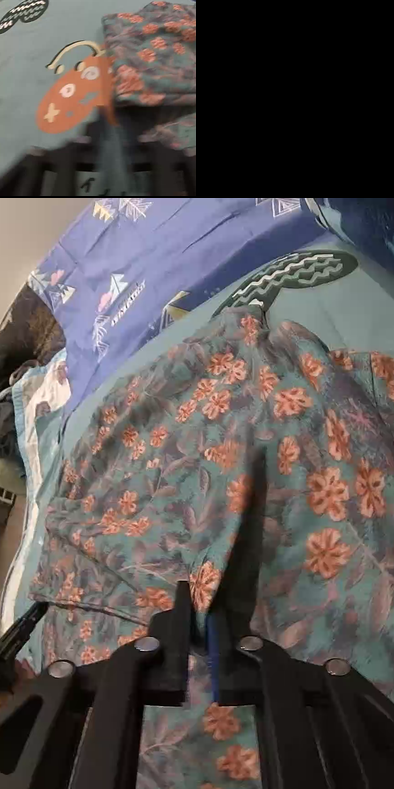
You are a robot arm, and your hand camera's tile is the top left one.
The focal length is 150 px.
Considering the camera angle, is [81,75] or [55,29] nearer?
[81,75]

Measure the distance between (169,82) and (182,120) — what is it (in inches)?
1.36

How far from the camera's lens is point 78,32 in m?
0.207

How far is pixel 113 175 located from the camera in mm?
103

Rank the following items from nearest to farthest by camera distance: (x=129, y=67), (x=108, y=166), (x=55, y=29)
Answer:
(x=108, y=166)
(x=129, y=67)
(x=55, y=29)

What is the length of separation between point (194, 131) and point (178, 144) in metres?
0.020

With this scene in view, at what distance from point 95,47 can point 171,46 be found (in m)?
0.095

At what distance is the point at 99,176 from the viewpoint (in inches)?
4.14

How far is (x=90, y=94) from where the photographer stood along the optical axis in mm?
148

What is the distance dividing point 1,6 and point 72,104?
0.406m

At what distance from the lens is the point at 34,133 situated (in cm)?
14.0

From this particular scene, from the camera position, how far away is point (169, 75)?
12.2 centimetres

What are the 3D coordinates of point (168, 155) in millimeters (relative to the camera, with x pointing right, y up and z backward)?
(34, -30, -64)

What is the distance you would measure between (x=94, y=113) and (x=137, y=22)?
0.409 feet

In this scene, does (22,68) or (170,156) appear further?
(22,68)

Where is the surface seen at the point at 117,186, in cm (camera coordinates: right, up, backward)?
(1.3, -6.9, -9.8)

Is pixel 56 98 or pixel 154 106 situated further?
pixel 56 98

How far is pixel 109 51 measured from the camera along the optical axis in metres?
0.152

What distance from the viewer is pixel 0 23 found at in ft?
0.884

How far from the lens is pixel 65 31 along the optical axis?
0.215 metres

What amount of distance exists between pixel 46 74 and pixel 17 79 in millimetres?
50

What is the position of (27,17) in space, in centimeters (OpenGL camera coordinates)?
(-15.9, 16.3, -25.9)

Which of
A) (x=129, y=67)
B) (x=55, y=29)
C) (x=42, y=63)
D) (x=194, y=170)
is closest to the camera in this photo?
(x=194, y=170)
